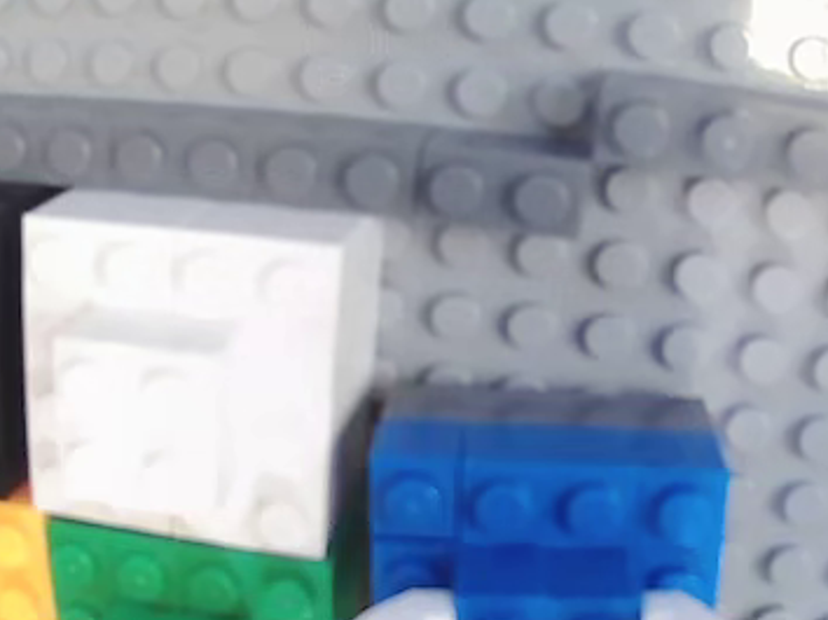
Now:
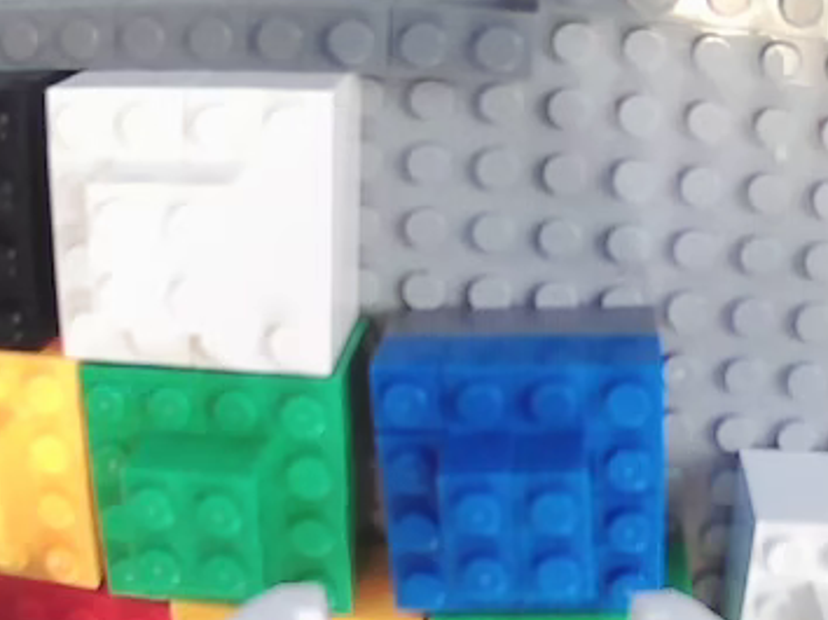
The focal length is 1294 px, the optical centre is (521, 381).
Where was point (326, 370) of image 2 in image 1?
[318, 553]
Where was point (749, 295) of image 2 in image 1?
[805, 481]
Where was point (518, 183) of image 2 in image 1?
[555, 345]
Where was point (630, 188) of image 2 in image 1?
[681, 357]
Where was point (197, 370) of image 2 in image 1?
[175, 540]
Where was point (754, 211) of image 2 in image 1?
[819, 390]
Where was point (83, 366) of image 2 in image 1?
[52, 520]
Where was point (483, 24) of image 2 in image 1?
[524, 172]
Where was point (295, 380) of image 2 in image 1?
[284, 560]
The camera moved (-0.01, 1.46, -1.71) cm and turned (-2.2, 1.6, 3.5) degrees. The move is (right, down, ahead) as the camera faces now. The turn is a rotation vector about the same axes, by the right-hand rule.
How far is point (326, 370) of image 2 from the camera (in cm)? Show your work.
Same point in image 1: (318, 553)
Lens distortion: small
With the camera's turn undone = (318, 553) rotated by (2.2, -1.6, -3.5) degrees = (291, 517)
Parallax in y = 517 - 370 = 147 px
Pixels from centre = 517 - 381 = 136 px
Depth = (focal length × move down - pixels from centre × move ahead) / parallax = (1294 × 1.46 - 136 × (-1.71)) / 147 = (1889.24 - (-232.56)) / 147 = 2121.8 / 147 = 14.4 cm
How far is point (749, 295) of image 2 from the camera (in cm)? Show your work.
Same point in image 1: (805, 481)
Lens distortion: too large to triangulate
Estimated depth ≈ 15.8 cm
